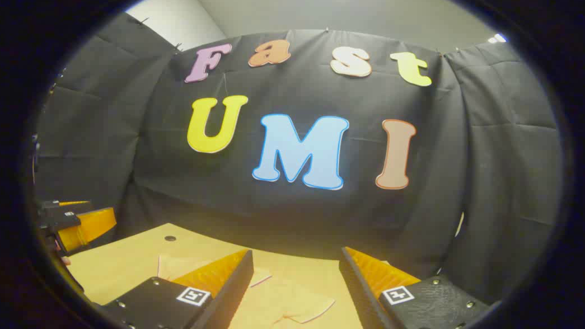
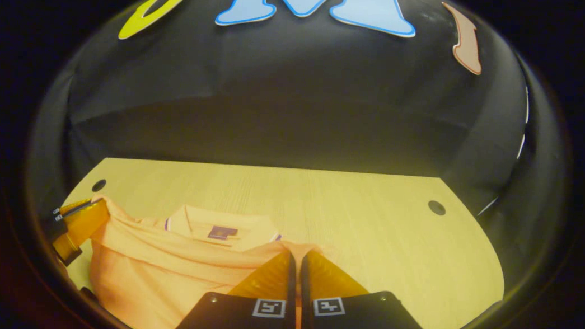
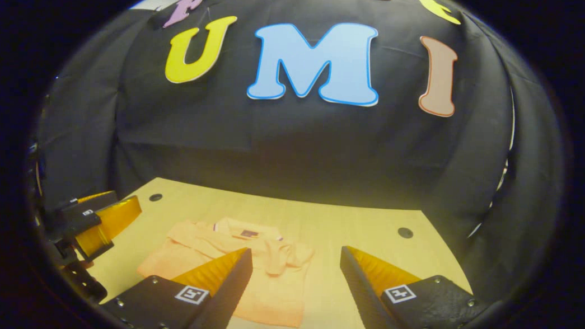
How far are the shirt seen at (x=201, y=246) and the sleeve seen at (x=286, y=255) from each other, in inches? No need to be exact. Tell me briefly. About 8 inches, straight-line.
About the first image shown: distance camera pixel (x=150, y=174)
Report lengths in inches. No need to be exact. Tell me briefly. About 29 inches from the camera.
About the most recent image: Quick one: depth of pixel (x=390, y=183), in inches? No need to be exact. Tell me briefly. 20 inches or so.
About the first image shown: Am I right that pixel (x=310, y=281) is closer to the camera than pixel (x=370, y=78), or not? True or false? True.
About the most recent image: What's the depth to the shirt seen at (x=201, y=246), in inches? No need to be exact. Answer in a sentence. The depth is 13 inches.
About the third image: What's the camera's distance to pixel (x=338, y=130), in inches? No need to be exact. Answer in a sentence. I'd estimate 18 inches.
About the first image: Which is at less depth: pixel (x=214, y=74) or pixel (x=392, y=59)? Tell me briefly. Pixel (x=392, y=59).
